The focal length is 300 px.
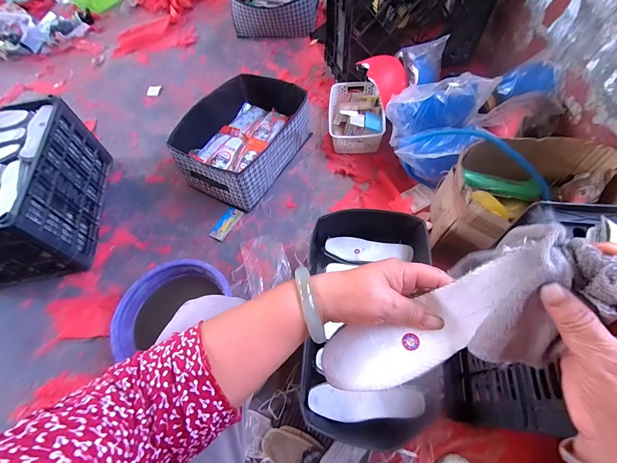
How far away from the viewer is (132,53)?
1.570m

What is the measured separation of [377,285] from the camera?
268 mm

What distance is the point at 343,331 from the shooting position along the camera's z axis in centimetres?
31.5

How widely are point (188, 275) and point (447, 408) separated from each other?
2.355 feet

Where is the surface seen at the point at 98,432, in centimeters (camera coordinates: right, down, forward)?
(-15.3, 14.6, 22.1)

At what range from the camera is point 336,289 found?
275 millimetres

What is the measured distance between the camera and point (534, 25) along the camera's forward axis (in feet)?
3.410

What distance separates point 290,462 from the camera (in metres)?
0.647

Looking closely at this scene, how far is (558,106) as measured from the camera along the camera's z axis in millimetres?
917

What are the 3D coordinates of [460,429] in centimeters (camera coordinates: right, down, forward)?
(34.1, 44.3, 67.8)

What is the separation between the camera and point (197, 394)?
26.5 centimetres

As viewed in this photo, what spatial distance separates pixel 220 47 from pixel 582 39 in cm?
144.9

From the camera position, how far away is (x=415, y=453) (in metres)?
0.658

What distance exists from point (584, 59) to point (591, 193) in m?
0.426

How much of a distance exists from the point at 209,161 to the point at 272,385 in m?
0.736

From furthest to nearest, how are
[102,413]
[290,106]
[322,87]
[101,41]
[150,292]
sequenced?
[101,41]
[322,87]
[290,106]
[150,292]
[102,413]

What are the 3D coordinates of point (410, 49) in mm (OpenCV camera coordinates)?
(363, -649, 1081)

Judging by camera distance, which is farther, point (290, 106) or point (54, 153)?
point (290, 106)

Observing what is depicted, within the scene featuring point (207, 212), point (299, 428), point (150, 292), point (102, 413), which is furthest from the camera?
point (207, 212)

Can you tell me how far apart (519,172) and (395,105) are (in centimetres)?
38.2

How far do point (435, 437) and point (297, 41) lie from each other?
1.693 m

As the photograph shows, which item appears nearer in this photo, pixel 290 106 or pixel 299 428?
pixel 299 428

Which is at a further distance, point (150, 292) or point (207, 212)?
point (207, 212)
